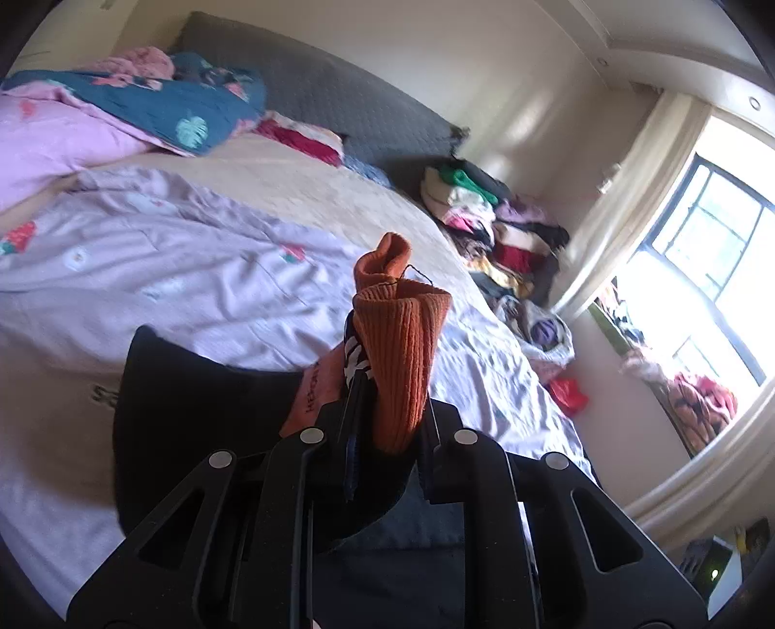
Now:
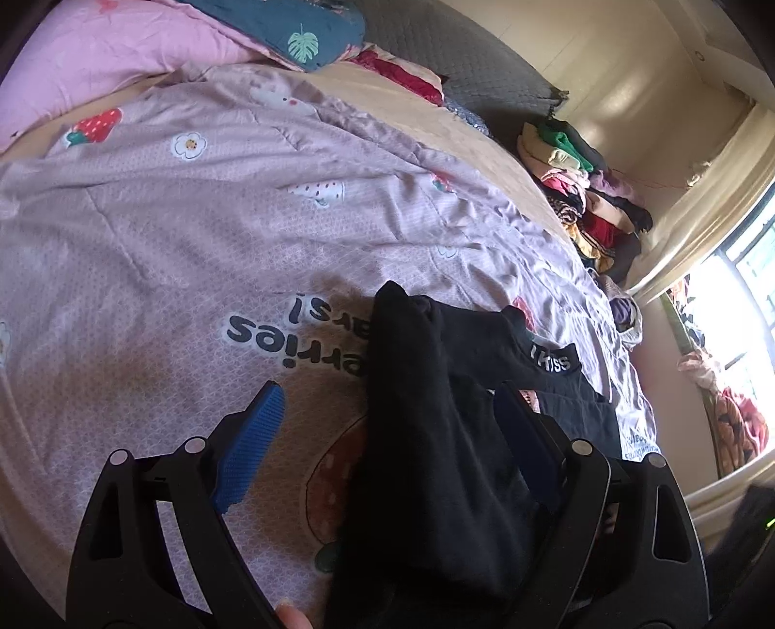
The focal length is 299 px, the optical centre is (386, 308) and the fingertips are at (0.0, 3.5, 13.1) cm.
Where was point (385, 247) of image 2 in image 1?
[208, 327]
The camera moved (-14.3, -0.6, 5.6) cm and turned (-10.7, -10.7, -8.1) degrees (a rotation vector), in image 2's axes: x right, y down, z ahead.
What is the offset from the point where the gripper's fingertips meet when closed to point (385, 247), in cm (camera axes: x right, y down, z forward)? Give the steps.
Match in image 1: (208, 327)
Lens distortion: too large to triangulate
Depth: about 27.1 cm
Right of the camera = (x - centre x) * depth / focal length = (385 - 386) * 27.1 / 299 = -0.1 cm
Down from the camera = (y - centre y) * depth / focal length = (247 - 308) * 27.1 / 299 = -5.5 cm
Offset = (right, down, depth) - fingertips = (-0.1, -5.5, 27.1) - (0.0, 3.5, 13.1) = (-0.1, -9.0, 14.0) cm
If I closed now, would that point be between the fingertips? no
